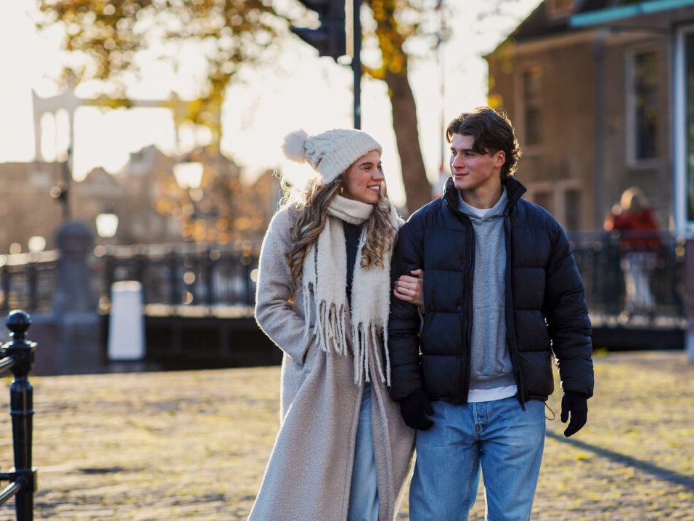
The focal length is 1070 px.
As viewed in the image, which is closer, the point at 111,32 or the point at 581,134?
the point at 111,32

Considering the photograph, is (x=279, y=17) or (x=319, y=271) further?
(x=279, y=17)

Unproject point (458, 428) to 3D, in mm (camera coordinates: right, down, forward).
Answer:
(386, 581, 3704)

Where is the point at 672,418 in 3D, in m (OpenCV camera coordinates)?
(2.64, 1.28, 8.65)

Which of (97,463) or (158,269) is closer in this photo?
(97,463)

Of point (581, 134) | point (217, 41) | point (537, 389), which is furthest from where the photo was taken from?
point (581, 134)

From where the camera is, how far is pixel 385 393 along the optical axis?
384 centimetres

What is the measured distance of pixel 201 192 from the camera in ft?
137

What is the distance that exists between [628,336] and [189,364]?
997cm

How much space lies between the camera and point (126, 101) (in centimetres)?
1802

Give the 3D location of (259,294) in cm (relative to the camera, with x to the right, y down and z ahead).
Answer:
(-32, 13, 393)

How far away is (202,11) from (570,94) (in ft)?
43.5

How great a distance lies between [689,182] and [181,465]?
329 inches

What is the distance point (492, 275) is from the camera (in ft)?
12.2

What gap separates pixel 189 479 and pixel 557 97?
23.1 m

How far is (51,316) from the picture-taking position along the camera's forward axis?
750 inches

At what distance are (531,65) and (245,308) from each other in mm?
12863

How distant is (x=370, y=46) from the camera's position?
56.9 ft

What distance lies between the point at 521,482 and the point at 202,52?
14910 mm

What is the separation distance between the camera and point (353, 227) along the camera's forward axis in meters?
3.97

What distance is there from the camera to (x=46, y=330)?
18841mm

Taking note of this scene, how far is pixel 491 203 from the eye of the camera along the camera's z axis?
380 cm

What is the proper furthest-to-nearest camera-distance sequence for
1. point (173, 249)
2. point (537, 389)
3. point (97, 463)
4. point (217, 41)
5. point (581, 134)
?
point (581, 134), point (173, 249), point (217, 41), point (97, 463), point (537, 389)
